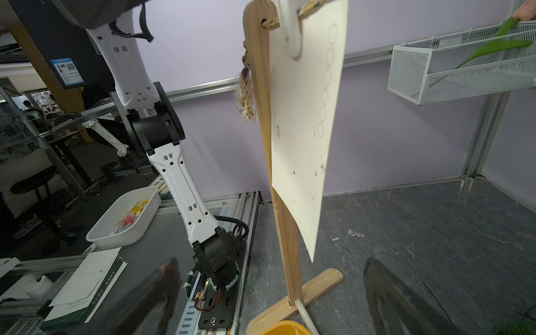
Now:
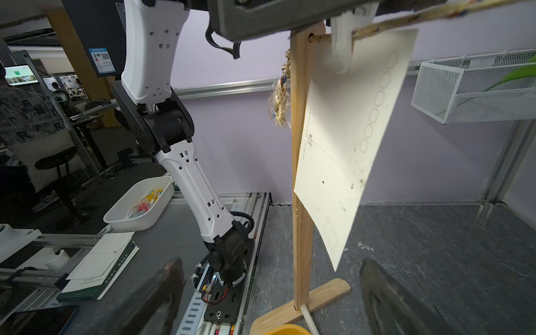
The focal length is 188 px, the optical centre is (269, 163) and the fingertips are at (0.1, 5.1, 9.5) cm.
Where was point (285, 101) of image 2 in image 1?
[250, 94]
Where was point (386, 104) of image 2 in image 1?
[333, 82]
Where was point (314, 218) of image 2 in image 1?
[291, 211]
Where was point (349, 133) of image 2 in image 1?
[308, 118]
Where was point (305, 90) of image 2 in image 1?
[267, 80]
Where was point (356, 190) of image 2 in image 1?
[319, 177]
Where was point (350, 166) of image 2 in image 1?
[312, 153]
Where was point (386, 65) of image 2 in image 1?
[329, 40]
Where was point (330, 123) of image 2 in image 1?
[292, 111]
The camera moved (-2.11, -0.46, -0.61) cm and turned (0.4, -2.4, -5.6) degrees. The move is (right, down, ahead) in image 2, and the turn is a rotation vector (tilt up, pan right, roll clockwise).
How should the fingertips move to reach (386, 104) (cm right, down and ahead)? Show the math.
Same point in image 1: (333, 82)
Lens distortion: small
Without the rotation = (333, 82) rotated by (-0.4, 2.4, 5.6) degrees = (349, 89)
Disparity in x = 349 - 386 = -37 px
Pixels from centre = 349 - 269 = 80 px
Depth = (focal length · move right - pixels from centre · move ahead) / disparity = (188 · (-2.11) - 80 · (-0.61)) / (-37) = (-396.68 - (-48.8)) / (-37) = -347.88 / (-37) = 9.4 cm
Right of the camera ≈ 5.9 cm
Down from the camera ≈ -2.7 cm
From the fingertips = (right, down, depth) - fingertips = (5.9, -2.7, 9.4) - (0.1, 5.1, 9.5) = (5.8, -7.8, -0.1) cm
If I closed now, would that point be between the fingertips? no
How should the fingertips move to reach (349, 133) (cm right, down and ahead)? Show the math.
Same point in image 1: (308, 118)
Lens distortion: small
Without the rotation = (308, 118) rotated by (-0.4, 2.4, 5.6) degrees = (320, 123)
Disparity in x = 320 - 349 = -29 px
Pixels from centre = 320 - 269 = 51 px
Depth = (focal length · move right - pixels from centre · move ahead) / disparity = (188 · (-2.11) - 51 · (-0.61)) / (-29) = (-396.68 - (-31.11)) / (-29) = -365.57 / (-29) = 12.6 cm
Right of the camera ≈ 5.4 cm
Down from the camera ≈ -1.8 cm
From the fingertips = (right, down, depth) - fingertips = (5.4, -1.8, 12.6) - (0.1, 5.1, 9.5) = (5.3, -6.9, 3.1) cm
If I closed now, would that point be between the fingertips? no
